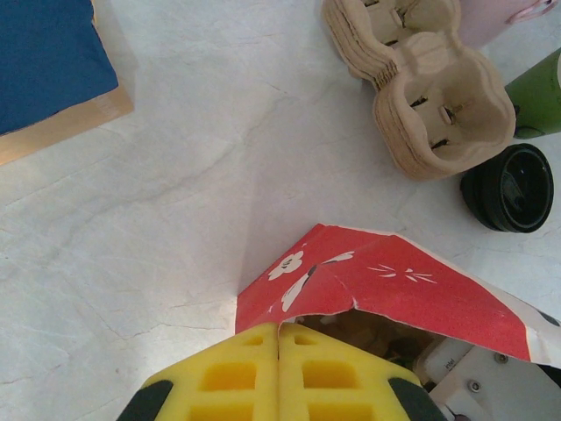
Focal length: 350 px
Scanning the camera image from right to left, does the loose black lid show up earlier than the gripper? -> Yes
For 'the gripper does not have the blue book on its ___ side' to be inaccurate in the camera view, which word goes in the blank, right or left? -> Left
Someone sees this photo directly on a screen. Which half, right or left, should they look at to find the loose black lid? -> Right
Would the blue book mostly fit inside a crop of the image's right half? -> No
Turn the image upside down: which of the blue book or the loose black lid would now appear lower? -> The blue book
